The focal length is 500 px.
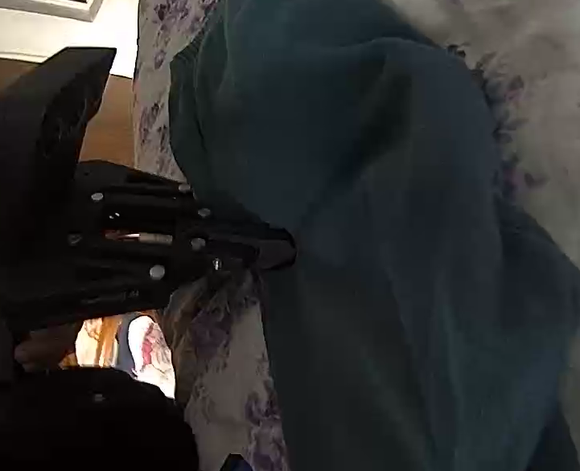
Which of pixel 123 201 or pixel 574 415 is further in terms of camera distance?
pixel 123 201

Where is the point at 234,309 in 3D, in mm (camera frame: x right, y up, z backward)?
(-30, -38, -259)

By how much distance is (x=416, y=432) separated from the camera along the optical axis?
14.5 cm

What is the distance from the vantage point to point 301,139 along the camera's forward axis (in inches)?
7.80

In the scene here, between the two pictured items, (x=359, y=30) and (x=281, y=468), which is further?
(x=281, y=468)

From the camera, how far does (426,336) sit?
0.134 meters

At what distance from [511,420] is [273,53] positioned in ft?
0.523

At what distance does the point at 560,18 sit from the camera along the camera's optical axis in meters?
0.126

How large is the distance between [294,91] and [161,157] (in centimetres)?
20.5

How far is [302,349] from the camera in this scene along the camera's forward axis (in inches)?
7.94

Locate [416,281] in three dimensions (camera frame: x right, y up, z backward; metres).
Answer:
(0.037, -0.013, -0.140)

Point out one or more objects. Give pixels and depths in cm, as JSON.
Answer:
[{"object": "pants", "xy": [396, 274], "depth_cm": 14.8}]

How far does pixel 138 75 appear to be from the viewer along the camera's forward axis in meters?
0.470

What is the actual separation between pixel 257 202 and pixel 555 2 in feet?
0.493

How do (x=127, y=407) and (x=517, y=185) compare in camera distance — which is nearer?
(x=517, y=185)

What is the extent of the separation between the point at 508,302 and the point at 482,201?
0.029m

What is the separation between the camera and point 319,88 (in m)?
0.184

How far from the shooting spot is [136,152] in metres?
0.435
